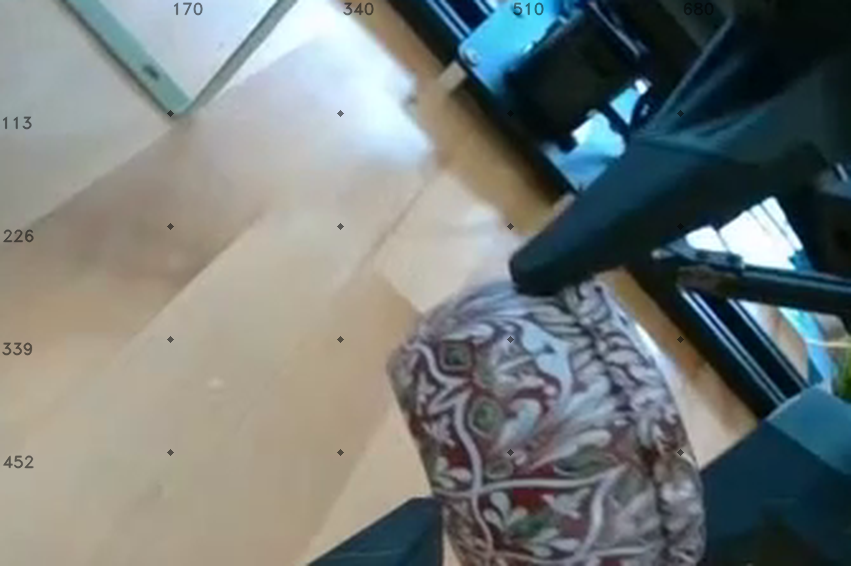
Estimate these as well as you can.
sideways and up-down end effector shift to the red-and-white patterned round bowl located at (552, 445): left: 0.5 cm, up: 0.5 cm
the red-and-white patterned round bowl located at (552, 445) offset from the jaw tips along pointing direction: 1.9 cm
